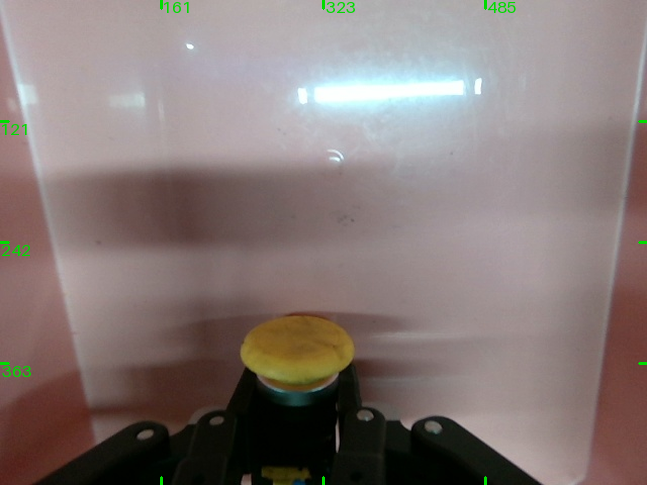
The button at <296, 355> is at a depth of 12.7 centimetres.
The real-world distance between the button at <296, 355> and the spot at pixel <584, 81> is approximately 13.4 centimetres.
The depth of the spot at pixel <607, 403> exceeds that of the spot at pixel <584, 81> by 2.3 centimetres.
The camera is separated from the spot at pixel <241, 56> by 13.2 centimetres.
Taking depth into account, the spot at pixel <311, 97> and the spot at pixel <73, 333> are 13.5 centimetres apart.
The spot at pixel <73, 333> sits 16.0 centimetres from the camera.
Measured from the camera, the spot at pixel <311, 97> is 13.5 centimetres away.
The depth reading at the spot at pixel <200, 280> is 15.2 centimetres.
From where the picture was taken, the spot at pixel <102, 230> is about 14.9 centimetres away.
